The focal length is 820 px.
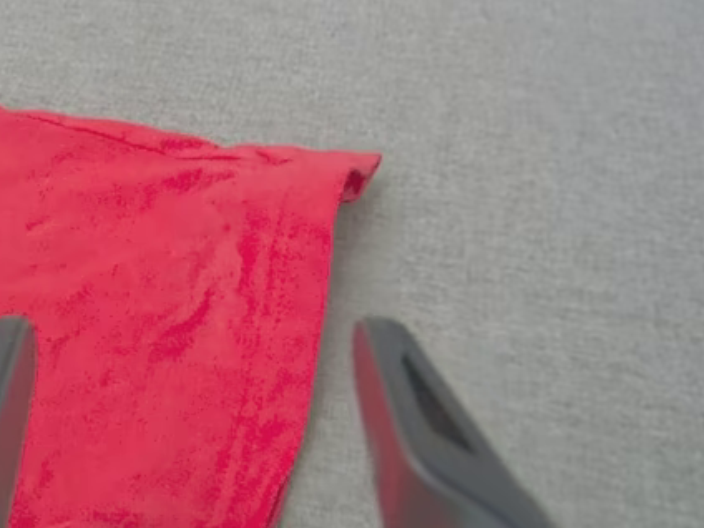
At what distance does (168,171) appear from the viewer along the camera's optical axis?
26.2 centimetres

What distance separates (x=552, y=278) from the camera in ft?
0.859

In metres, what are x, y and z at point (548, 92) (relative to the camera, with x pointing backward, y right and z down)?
(-0.320, 0.069, -0.063)

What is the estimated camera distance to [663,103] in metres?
0.321

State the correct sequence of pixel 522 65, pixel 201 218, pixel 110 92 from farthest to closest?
pixel 522 65 → pixel 110 92 → pixel 201 218

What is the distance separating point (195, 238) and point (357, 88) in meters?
0.099

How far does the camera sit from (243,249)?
0.240 meters

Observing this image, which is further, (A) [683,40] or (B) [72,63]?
(A) [683,40]

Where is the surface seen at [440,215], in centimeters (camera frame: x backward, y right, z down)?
(-27.2, 2.7, -1.6)

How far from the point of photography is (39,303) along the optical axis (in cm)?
22.9

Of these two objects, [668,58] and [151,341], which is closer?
[151,341]

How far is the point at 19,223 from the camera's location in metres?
0.248

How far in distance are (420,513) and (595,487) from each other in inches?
5.91

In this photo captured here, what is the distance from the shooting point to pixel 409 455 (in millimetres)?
86

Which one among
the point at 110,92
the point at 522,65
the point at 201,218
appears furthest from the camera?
the point at 522,65

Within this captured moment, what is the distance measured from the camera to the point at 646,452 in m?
0.229

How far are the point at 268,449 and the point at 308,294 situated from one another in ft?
0.153

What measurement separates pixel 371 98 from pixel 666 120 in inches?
4.08

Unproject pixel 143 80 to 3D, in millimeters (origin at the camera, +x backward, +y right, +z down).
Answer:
(-303, -79, -70)

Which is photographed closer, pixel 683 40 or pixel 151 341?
pixel 151 341

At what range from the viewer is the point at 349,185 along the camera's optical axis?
26.4 centimetres

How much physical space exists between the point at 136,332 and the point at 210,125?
9.5 cm

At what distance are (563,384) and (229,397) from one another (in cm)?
9.2
